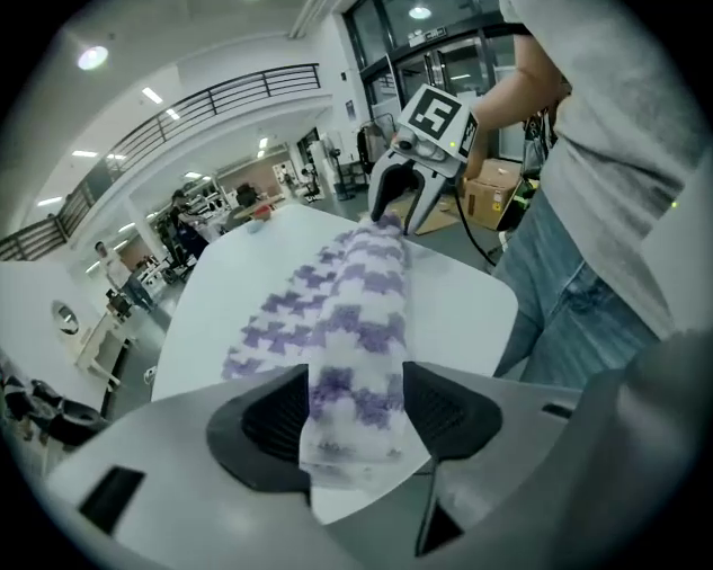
the depth at the spot at pixel column 243, row 323 in mm? A rough figure will do.
The depth is 236 millimeters.

What's the as-the-crow-flies distance from the spot at pixel column 448, row 151 to the spot at pixel column 440, row 190 in mm? A rough figure will do.
About 53 millimeters apart.

Answer this for the image: the spot at pixel column 448, row 151 closer to the camera than the spot at pixel column 440, row 190? (yes/no)
Yes.

How far back from the lens is the spot at pixel column 482, row 362 in mm? A rough figure will do.
Around 140 millimeters.

If I drew a straight line from the spot at pixel column 238, row 341 to the spot at pixel column 256, row 383, how long would it be in mm? A rough figure will do.
That's roughly 212 millimeters.

From the camera's point of view, is the spot at pixel column 256, row 383 or the spot at pixel column 238, row 341 farther away?
My answer is the spot at pixel column 238, row 341.

What distance is the spot at pixel column 295, row 291 from the camera at in mm? A rough figure will do.
269 millimeters, roughly.

